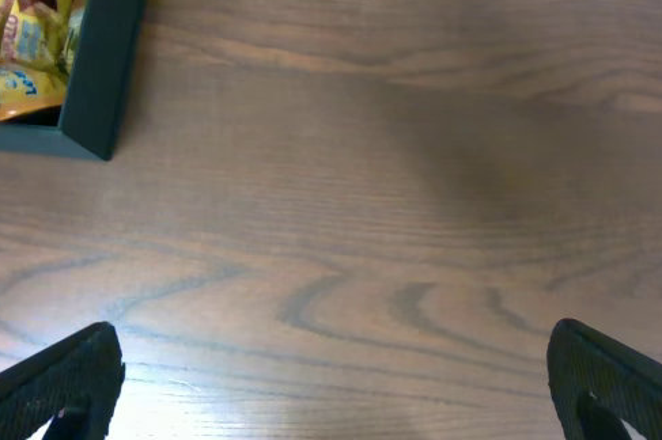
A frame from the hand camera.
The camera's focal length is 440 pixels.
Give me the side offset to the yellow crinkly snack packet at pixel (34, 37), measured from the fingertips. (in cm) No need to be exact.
left by 24 cm
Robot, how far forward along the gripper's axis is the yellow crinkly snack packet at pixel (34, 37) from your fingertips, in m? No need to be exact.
0.29 m
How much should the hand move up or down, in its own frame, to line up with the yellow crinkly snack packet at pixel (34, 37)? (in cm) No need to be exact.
up by 4 cm
